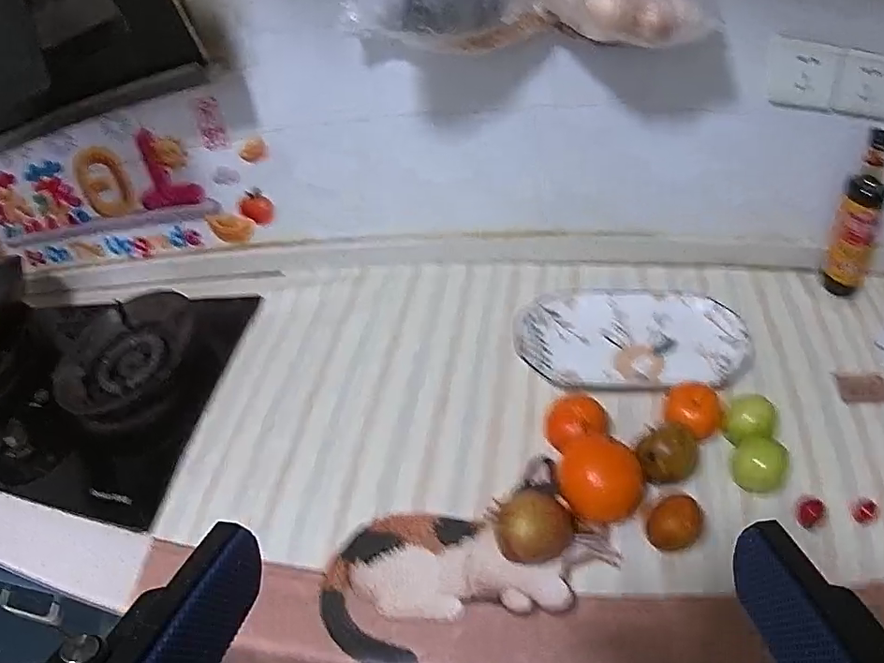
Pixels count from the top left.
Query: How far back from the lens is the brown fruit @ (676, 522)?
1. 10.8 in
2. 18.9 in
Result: 2
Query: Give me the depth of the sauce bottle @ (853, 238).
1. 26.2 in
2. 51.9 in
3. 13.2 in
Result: 1
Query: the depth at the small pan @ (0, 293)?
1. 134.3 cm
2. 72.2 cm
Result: 2
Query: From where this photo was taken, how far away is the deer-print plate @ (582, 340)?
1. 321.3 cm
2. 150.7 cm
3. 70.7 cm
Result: 3
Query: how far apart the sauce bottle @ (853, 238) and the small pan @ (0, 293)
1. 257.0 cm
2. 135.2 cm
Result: 2
